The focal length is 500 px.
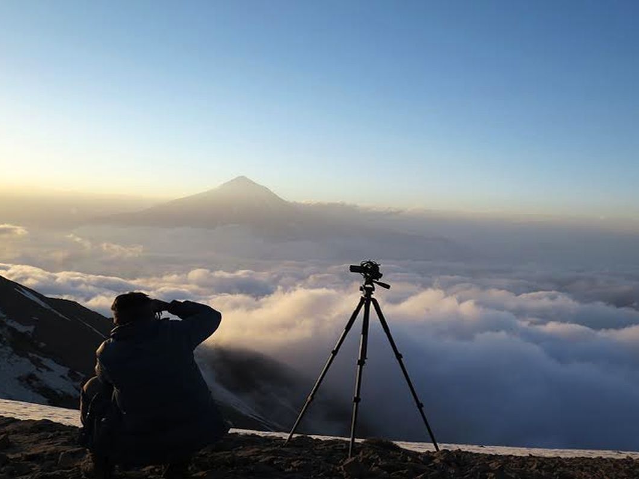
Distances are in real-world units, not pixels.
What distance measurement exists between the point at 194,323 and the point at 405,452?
13.0 ft

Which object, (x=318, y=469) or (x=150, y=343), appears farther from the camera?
(x=318, y=469)

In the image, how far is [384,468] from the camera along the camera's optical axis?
5811 millimetres

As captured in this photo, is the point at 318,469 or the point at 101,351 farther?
the point at 318,469

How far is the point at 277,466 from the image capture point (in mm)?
5775

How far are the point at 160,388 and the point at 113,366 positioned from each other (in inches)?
17.0

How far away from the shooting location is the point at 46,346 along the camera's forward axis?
51194mm

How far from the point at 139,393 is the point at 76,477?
1.72 meters

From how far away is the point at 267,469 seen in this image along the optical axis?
221 inches

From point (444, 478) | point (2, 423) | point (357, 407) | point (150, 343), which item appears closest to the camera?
point (150, 343)

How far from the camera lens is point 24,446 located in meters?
6.95

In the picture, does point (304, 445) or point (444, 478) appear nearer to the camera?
point (444, 478)

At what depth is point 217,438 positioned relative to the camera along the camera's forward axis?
4718 millimetres

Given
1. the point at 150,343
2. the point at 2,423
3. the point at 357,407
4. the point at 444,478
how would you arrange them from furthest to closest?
the point at 2,423, the point at 357,407, the point at 444,478, the point at 150,343

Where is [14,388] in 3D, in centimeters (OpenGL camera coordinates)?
(-2564, -1257, -4214)

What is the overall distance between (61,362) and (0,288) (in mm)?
11240

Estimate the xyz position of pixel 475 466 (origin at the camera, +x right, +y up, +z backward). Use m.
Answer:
(1.94, -2.83, -6.28)

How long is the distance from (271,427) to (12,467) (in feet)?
240

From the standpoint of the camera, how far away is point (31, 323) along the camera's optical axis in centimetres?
5250

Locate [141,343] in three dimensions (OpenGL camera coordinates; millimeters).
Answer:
(-1510, -888, -4259)

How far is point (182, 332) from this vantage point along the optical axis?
4436 mm

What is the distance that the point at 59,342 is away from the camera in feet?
175

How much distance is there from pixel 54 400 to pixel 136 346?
1870 inches
